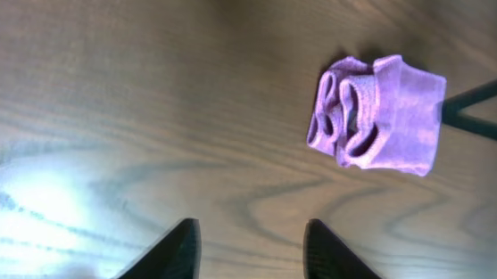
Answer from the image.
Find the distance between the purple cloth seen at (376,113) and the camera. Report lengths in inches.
Approximately 11.0 in.
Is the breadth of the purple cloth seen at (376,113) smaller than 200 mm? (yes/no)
Yes.
